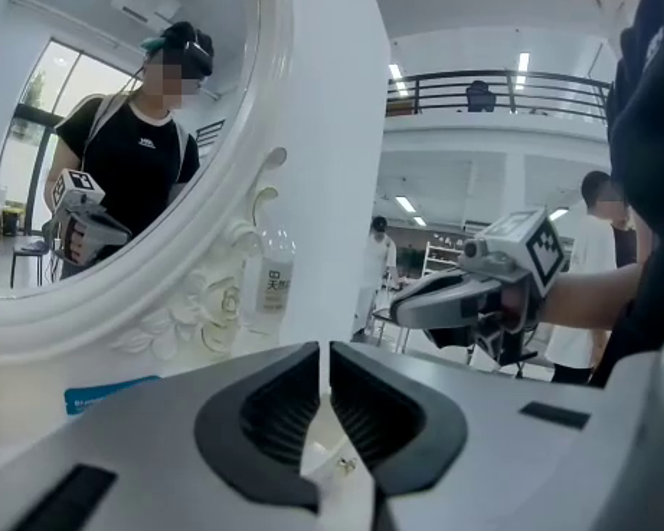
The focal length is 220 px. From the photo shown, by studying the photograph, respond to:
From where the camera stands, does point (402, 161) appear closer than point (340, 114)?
No

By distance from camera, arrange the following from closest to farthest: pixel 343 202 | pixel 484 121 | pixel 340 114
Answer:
pixel 340 114 < pixel 343 202 < pixel 484 121

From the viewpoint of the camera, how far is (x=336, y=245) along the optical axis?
60.4 cm

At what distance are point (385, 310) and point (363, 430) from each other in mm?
2480

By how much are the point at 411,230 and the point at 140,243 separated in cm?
516.8

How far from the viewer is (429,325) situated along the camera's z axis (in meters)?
0.184

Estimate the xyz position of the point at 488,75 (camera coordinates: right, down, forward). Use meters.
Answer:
(2.391, -2.726, 2.098)

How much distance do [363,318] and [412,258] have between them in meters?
2.873

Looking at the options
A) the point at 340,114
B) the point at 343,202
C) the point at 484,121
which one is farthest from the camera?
the point at 484,121

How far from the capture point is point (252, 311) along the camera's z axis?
0.240 meters

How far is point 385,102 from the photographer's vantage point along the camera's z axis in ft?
2.554

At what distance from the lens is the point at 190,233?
0.205m

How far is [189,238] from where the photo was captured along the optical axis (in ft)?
0.670

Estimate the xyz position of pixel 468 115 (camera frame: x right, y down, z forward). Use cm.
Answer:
(173.1, -180.5, 207.0)

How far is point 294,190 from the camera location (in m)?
0.392

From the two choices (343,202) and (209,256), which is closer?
(209,256)

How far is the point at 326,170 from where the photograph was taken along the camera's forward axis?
1.553ft

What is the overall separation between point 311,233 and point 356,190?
0.272 metres

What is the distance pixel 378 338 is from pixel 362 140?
245.1cm

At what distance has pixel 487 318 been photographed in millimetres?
190

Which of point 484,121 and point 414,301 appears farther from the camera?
point 484,121

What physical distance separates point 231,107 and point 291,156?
0.468 ft

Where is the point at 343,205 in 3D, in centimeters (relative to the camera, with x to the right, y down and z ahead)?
(3.3, -17.0, 59.4)
